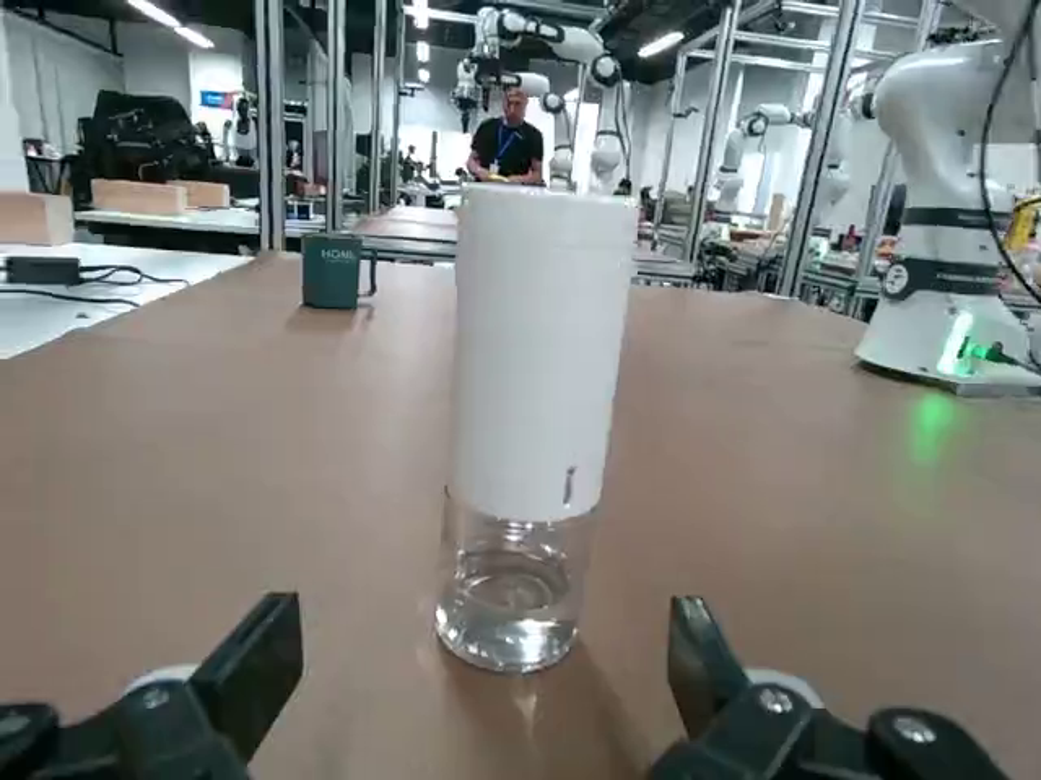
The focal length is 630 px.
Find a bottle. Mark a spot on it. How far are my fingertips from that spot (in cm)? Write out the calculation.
Where the fingertips would meet: at (489, 603), depth ≈ 15.6 cm
Bottle: at (544, 259), depth ≈ 20.2 cm
Ahead = object depth − fingertip depth = 20.2 − 15.6 = 4.6 cm
Right of the fingertips ≈ 1.5 cm
Down from the fingertips ≈ -9.5 cm
Distance = √(ahead² + right² + down²) = √(4.6² + 1.5² + (-9.5)²) = 10.7 cm
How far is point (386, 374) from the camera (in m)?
0.606
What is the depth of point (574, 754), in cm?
21.5
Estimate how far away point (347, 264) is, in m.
0.870
